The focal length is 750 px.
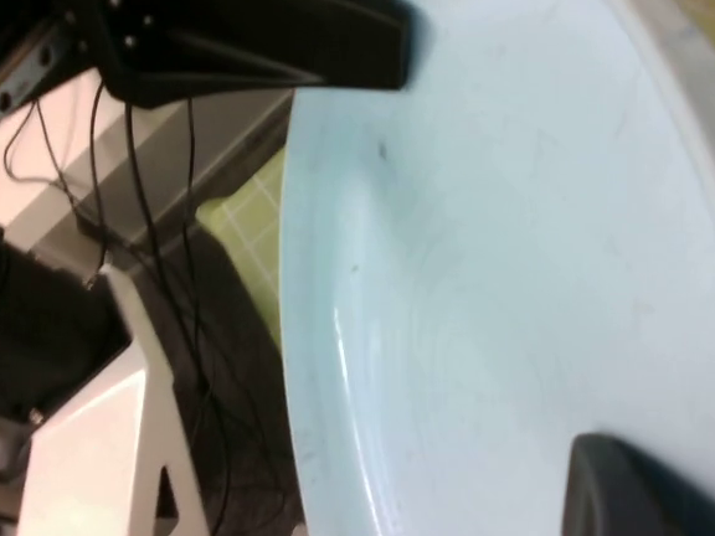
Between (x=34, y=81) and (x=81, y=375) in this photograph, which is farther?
(x=81, y=375)

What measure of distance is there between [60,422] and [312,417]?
385 millimetres

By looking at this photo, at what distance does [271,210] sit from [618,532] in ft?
2.13

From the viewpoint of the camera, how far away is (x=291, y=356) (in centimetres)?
26.1

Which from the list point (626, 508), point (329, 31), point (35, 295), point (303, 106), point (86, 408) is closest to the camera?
point (626, 508)

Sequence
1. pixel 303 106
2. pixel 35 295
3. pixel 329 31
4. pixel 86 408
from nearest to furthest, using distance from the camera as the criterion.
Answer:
pixel 329 31 < pixel 303 106 < pixel 35 295 < pixel 86 408

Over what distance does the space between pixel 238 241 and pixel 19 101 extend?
1.808 feet

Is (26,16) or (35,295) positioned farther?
(35,295)

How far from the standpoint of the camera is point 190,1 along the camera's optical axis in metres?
0.17

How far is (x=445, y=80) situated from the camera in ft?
0.54

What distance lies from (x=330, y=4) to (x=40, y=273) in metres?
0.42

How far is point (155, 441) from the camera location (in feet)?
1.90

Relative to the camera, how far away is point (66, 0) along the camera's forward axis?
0.17 meters

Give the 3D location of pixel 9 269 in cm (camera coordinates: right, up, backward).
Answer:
(-22.5, -0.1, -49.5)

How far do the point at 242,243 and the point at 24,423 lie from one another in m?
0.27

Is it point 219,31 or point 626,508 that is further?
point 219,31

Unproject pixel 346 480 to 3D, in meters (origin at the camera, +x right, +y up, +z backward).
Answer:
(-0.004, -0.071, -0.249)

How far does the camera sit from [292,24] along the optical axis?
0.561ft

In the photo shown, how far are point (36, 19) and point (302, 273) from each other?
112mm

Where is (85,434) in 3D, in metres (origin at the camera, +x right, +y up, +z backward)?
(-0.213, -0.131, -0.592)

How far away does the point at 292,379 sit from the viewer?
0.26 m

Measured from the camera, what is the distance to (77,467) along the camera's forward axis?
580 mm

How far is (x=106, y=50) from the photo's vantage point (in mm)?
179
